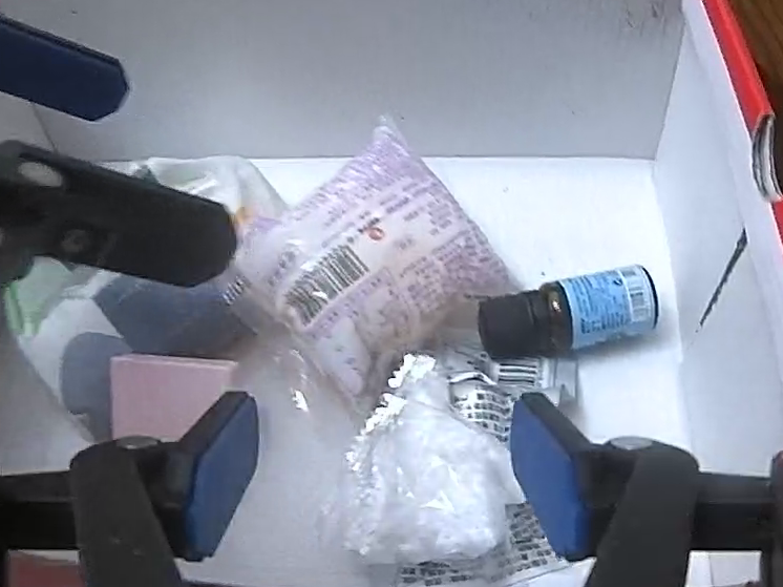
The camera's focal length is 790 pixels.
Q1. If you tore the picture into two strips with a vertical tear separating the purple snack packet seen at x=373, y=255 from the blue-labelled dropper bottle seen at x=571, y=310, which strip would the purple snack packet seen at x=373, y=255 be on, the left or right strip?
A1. left

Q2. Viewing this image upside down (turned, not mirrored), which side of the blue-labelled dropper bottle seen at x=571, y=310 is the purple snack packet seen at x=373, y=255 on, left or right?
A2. right

